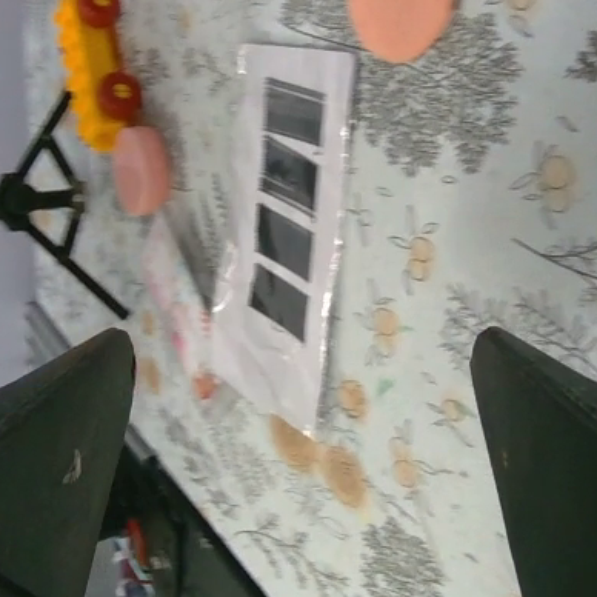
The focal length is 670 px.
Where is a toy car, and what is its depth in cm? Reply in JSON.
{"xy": [102, 90], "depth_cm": 40.8}
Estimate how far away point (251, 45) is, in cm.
31.2
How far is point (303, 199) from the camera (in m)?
0.294
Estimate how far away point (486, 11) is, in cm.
20.3
